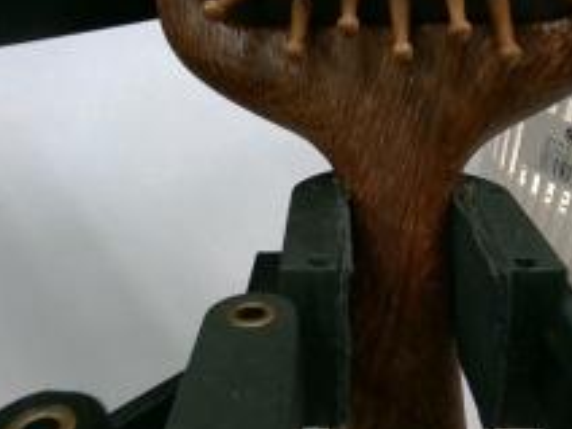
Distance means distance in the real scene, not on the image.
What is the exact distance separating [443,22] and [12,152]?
1.065ft

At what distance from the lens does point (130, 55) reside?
463mm

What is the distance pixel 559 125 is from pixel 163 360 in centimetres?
18.1

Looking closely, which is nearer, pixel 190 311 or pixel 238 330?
pixel 238 330

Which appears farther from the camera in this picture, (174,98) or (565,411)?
(174,98)

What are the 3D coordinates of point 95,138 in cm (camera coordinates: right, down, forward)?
(-11.2, -4.6, 36.1)

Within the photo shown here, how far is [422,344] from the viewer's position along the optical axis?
0.270 ft

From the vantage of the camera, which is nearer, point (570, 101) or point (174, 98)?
point (570, 101)

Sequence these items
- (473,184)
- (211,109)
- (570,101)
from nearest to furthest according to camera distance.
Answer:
(473,184)
(570,101)
(211,109)

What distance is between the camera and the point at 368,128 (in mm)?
81

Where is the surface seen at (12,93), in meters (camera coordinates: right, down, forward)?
(-0.183, -0.083, 0.411)

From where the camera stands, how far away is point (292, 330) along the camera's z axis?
6.5 centimetres

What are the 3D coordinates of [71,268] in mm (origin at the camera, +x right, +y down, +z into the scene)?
(-94, 24, 271)

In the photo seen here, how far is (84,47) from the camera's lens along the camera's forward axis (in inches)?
18.73

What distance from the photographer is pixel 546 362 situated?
0.225 feet

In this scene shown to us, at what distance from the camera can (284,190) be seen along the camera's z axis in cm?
31.6

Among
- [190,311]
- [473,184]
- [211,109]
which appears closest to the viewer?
[473,184]

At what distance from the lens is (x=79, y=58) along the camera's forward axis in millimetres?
459

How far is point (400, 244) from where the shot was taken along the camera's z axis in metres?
0.082

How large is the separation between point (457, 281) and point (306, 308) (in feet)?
0.081

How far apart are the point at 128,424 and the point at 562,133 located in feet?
0.699

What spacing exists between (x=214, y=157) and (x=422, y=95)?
271mm

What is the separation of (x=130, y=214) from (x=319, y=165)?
106 millimetres
